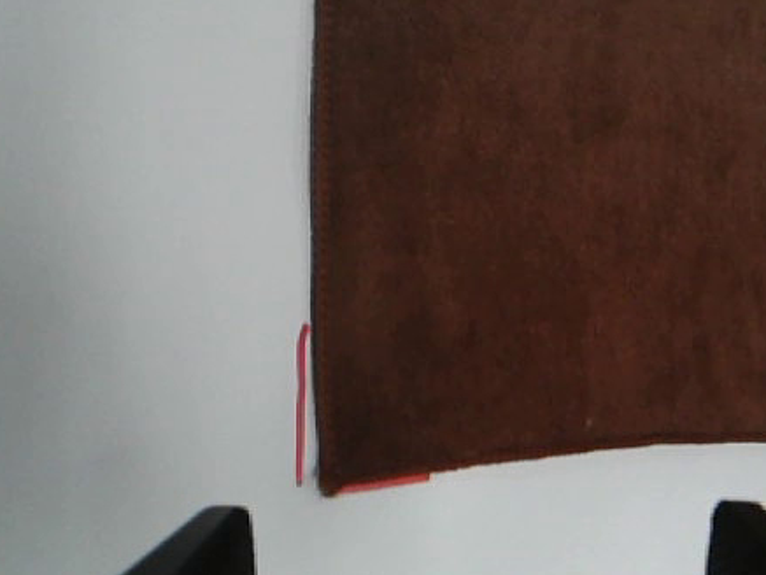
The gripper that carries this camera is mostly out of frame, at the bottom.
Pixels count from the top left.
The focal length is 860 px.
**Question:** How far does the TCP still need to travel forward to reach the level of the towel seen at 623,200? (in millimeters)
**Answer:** Approx. 176 mm.

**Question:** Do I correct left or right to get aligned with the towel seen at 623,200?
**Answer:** Right.

